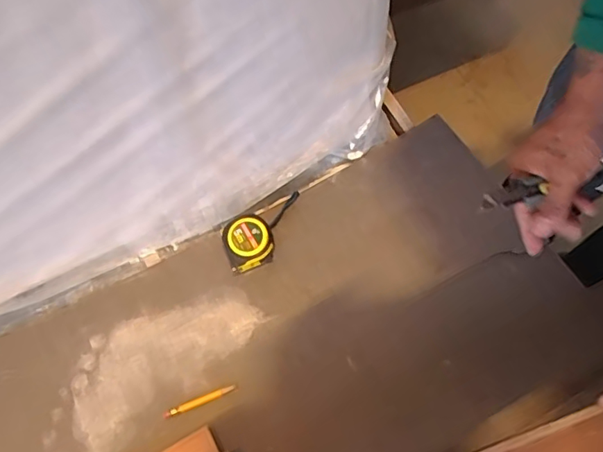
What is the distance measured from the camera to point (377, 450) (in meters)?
0.57

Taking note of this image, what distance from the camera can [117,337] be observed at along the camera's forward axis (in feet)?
2.04

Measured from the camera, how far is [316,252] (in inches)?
26.58

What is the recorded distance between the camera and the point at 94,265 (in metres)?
0.65

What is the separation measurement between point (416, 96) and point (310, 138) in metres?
0.51

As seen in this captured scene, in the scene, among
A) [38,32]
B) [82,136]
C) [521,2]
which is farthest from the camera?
[521,2]

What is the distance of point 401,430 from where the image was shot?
574 millimetres

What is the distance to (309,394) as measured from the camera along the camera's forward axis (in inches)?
23.46

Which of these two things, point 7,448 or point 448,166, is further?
point 448,166

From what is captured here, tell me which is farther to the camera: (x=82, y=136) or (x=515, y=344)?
(x=515, y=344)

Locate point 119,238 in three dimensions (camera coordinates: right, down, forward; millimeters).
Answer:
(-226, 15, 640)

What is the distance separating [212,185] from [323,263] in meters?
0.17

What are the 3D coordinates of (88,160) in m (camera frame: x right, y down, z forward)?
(-0.222, -0.068, 0.537)

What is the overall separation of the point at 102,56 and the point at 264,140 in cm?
22.9

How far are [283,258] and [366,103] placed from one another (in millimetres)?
234

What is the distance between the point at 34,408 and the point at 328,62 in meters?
0.52

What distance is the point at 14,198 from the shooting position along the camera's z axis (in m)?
0.53

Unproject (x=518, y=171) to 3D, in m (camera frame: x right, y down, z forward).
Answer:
(0.212, -0.053, 0.511)

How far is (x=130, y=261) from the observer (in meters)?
0.67

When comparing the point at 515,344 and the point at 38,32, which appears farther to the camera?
the point at 515,344

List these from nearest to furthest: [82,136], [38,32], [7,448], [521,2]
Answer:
[38,32], [82,136], [7,448], [521,2]

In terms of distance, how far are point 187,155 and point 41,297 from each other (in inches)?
10.05

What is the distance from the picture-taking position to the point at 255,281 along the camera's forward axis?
0.66 meters
